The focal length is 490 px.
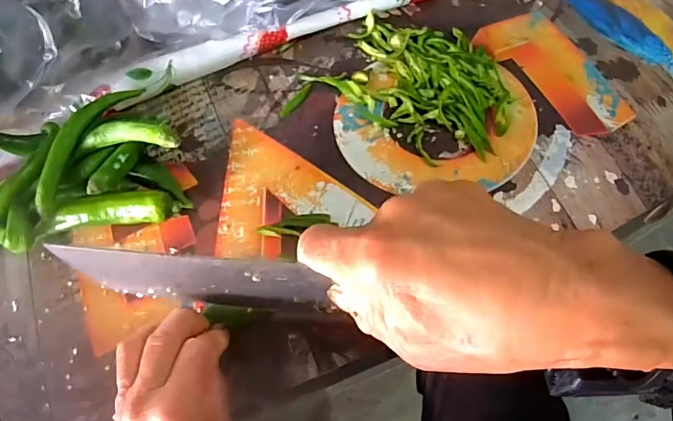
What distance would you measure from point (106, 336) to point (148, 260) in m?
0.121

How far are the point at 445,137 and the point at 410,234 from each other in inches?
7.27

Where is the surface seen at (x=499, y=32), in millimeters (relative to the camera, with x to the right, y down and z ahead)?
(142, -154, 380)

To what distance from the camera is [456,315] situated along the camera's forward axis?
162 millimetres

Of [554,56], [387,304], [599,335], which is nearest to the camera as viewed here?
[599,335]

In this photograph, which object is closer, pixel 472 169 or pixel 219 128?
pixel 472 169

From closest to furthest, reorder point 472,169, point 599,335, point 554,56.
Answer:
point 599,335 → point 472,169 → point 554,56

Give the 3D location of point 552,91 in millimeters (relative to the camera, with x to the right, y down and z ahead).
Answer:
(172, -96, 348)

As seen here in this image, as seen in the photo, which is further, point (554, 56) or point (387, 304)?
point (554, 56)

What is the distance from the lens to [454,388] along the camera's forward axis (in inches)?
19.30

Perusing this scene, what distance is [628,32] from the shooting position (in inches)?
14.84

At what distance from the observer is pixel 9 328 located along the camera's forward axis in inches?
12.22

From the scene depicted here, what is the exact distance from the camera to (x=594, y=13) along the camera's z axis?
1.277 ft

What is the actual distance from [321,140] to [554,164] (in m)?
0.171

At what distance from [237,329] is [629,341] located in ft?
0.762

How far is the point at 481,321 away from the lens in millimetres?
159

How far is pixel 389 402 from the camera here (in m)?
0.983

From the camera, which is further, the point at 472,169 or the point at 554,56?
the point at 554,56

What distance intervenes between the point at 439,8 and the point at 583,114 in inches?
6.17

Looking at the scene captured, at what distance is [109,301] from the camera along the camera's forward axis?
0.312 metres

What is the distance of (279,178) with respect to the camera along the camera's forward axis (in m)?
0.341

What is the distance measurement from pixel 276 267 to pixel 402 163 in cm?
14.7

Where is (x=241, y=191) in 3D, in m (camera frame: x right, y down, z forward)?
(-0.067, -0.014, 0.339)
